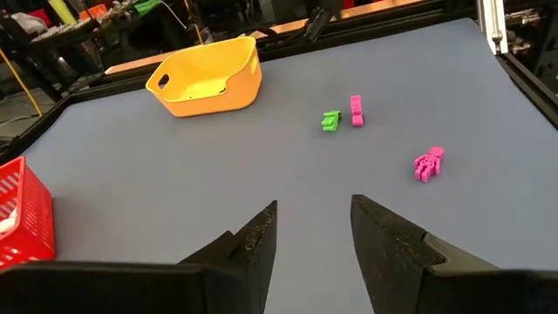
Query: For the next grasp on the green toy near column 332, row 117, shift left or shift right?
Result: right
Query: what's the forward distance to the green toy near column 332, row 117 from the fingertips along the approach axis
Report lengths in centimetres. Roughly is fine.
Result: approximately 20 cm
